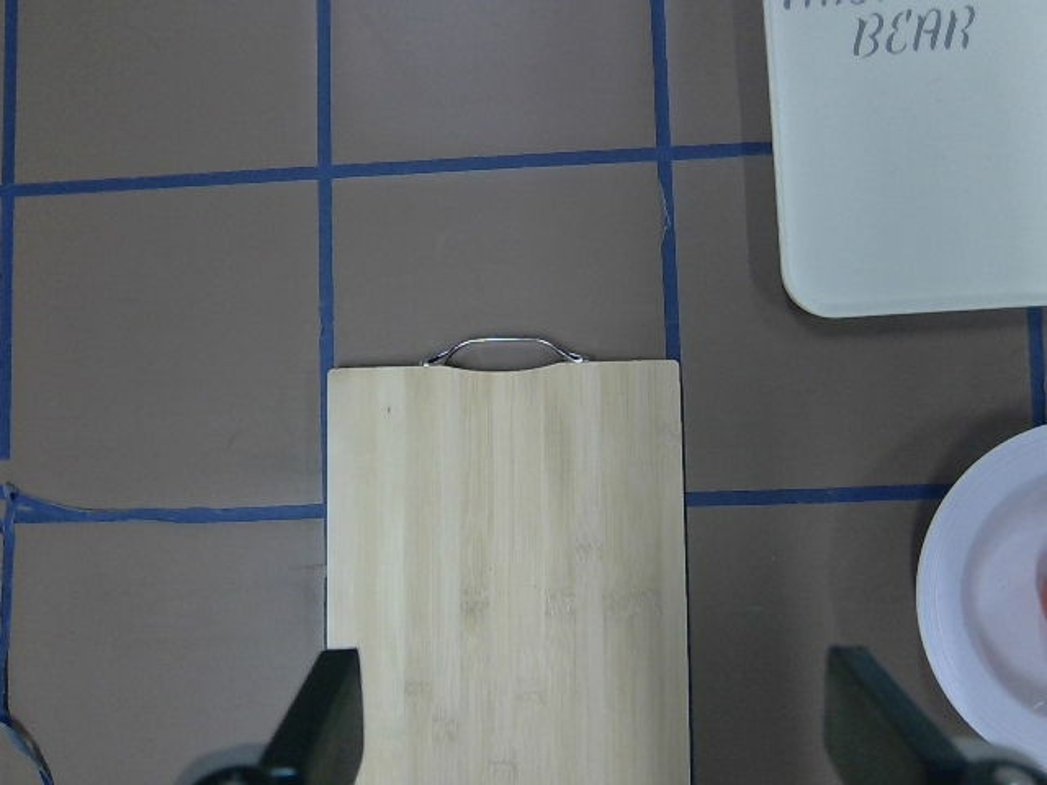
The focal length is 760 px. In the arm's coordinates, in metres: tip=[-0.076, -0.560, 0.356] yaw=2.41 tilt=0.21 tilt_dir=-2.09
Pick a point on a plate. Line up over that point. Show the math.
Plate: pixel (984, 556)
Going straight down, the gripper lands at: (576, 528)
Gap right in the image ≈ 0.263 m
Gap up in the image ≈ -0.023 m
Image right, in the arm's axes = (cos(yaw), sin(yaw)) = (cos(2.41), sin(2.41)) = (-0.744, 0.668)
Image up, in the arm's axes = (-sin(yaw), cos(yaw)) = (-0.668, -0.744)
Move = gap right * image right + gap up * image up = 0.263 * (-0.744, 0.668) + (-0.023) * (-0.668, -0.744) = (-0.180, 0.193) m
Target = tip + move = (-0.076, -0.560) + (-0.180, 0.193) = (-0.256, -0.367) m
Distance to move = sqrt((-0.180)^2 + 0.193^2) = 0.264 m
Lined up before moving (within 0.02 m)? 0.264 >= 0.02, so no
